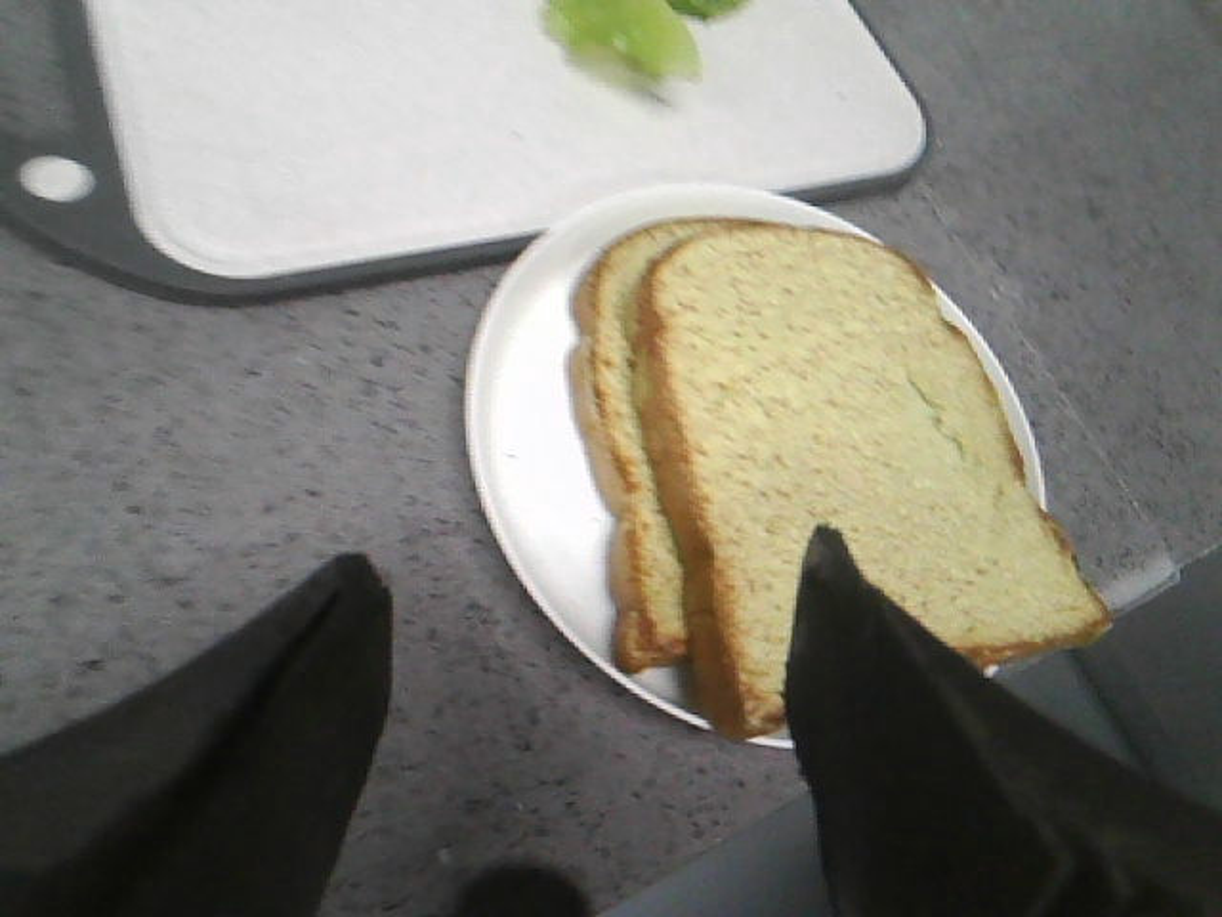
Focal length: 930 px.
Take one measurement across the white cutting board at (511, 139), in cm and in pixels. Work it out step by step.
Physical size ≈ 29.9 cm
Edge pixels: (115, 139), (925, 139)
Size in pixels = 925 - 115 = 810 px
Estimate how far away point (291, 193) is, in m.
0.286
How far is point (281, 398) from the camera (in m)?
0.261
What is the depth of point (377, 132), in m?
0.308
